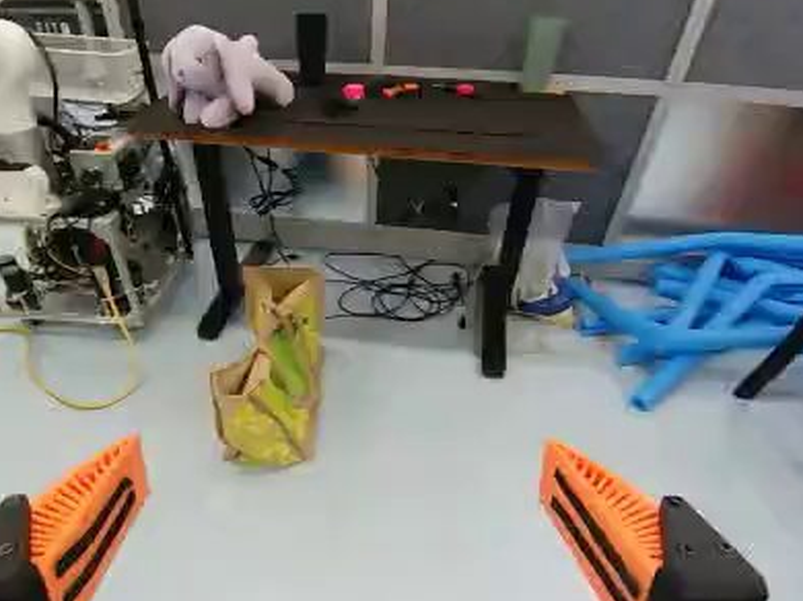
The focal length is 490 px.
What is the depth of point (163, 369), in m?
1.423
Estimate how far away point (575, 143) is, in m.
1.072
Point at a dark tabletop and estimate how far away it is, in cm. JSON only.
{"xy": [429, 128], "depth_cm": 112.1}
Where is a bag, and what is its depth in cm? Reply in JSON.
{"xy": [270, 377], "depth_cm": 109.5}
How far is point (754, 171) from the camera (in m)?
1.506
